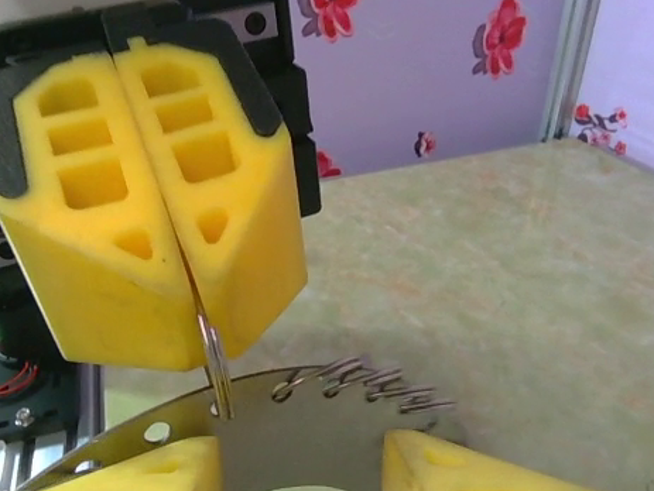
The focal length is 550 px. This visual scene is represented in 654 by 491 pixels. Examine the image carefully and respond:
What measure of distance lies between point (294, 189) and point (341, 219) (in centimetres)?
55.7

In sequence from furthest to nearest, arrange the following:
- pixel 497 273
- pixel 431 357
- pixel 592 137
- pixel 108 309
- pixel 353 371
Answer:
pixel 592 137, pixel 497 273, pixel 431 357, pixel 353 371, pixel 108 309

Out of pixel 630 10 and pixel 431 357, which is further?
pixel 630 10

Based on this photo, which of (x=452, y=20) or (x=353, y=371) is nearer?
(x=353, y=371)

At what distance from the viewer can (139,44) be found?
0.110 meters

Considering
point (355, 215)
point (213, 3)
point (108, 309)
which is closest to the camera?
point (108, 309)

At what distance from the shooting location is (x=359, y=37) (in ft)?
2.483

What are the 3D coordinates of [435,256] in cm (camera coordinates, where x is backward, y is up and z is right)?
(-58.7, -1.1, 11.4)

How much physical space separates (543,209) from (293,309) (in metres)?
0.343

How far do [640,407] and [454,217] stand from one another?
0.295 m

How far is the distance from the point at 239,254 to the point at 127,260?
0.016 m

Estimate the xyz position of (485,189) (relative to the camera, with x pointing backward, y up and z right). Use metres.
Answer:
(-0.715, 0.071, 0.201)

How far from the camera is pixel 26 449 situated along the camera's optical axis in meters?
0.379

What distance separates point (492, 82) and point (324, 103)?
0.273m

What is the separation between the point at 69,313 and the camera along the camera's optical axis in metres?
0.088

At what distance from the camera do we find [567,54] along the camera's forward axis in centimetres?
85.8

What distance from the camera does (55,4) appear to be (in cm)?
12.9

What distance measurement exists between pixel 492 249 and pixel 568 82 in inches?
17.08

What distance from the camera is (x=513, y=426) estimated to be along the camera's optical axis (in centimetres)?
39.9

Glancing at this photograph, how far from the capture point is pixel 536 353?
0.462 metres

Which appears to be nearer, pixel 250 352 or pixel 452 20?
pixel 250 352

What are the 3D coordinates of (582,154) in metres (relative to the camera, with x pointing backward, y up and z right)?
(-0.806, 0.130, 0.364)

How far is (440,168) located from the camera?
77.2 centimetres
